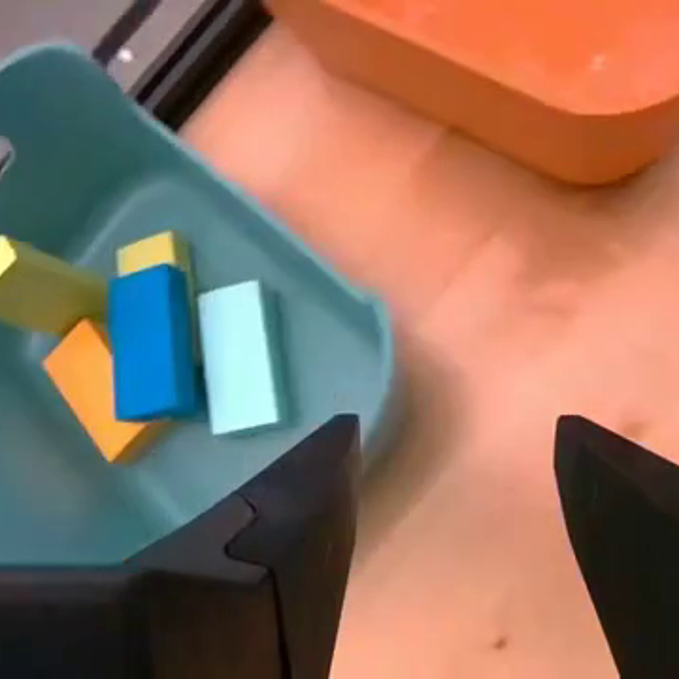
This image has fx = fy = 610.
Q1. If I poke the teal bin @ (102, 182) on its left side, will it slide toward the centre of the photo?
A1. Yes.

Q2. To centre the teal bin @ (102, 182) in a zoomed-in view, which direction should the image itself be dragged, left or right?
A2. Right.

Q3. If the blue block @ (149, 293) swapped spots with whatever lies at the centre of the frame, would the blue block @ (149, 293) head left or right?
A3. Right.

